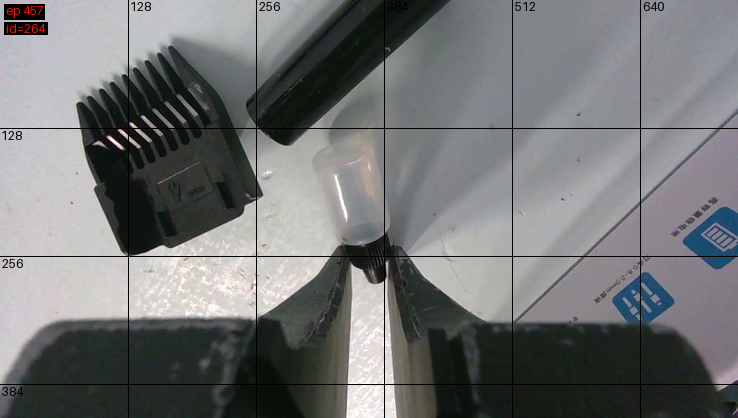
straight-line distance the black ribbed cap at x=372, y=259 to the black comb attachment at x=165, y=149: 7.6 centimetres
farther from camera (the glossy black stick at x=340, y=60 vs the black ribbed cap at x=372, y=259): The black ribbed cap
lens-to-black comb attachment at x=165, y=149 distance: 11.8 centimetres
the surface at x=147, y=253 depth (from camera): 15.0 centimetres
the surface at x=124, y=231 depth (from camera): 11.9 centimetres
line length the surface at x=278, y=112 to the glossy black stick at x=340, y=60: 2.3 centimetres
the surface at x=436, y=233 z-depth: 14.7 centimetres
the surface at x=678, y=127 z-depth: 12.6 centimetres
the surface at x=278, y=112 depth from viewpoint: 10.7 centimetres
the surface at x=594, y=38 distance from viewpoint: 11.2 centimetres
